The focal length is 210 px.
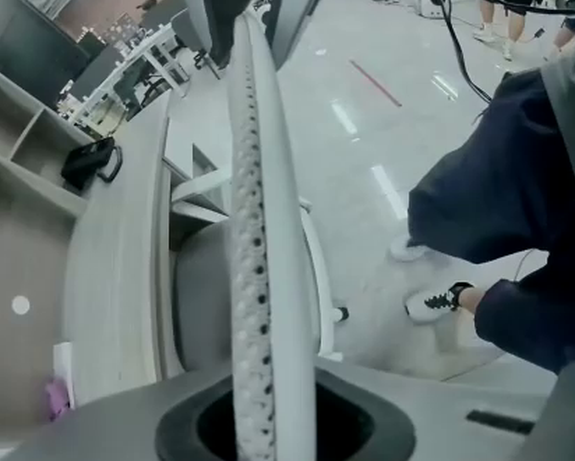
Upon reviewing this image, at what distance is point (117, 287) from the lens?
31.5cm

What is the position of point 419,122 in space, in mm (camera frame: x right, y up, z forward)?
(764, 642, 1074)

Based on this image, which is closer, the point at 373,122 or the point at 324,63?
the point at 373,122

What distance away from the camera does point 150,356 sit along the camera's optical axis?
240mm

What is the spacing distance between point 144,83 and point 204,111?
172.9cm

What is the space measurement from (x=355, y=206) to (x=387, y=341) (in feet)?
2.05

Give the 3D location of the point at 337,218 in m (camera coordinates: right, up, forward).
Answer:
(0.238, 0.059, 1.005)

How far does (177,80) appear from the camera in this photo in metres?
2.35

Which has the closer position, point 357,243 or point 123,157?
point 123,157

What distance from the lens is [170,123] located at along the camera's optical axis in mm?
578

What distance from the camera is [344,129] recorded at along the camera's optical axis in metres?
1.21

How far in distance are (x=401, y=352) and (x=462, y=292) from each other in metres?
0.33

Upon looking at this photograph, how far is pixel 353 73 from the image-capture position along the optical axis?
1.40 m

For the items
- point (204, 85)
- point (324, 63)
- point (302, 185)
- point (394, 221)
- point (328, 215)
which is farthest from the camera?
point (204, 85)

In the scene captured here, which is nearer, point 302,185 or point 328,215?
point 328,215

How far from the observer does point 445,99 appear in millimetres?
1079

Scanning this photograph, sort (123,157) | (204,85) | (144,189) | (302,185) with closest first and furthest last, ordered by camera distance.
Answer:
(144,189) → (123,157) → (302,185) → (204,85)

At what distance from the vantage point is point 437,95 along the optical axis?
1109 millimetres

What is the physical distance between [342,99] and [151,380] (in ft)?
5.42

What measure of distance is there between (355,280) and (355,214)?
313mm

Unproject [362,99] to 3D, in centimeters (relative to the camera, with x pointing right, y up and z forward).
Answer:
(49.3, 86.7, 126.5)

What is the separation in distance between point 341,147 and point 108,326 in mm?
1260

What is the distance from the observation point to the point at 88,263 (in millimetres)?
385
